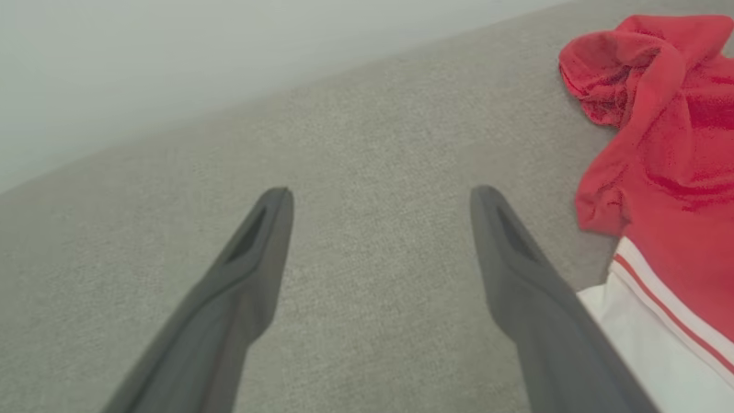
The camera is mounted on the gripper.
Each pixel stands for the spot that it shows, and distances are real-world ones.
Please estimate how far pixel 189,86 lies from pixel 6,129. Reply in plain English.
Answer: Best guess: 225 millimetres.
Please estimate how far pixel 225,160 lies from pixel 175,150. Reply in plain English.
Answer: Best guess: 65 millimetres.
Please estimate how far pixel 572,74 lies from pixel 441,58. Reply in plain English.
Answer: Best guess: 134 millimetres.
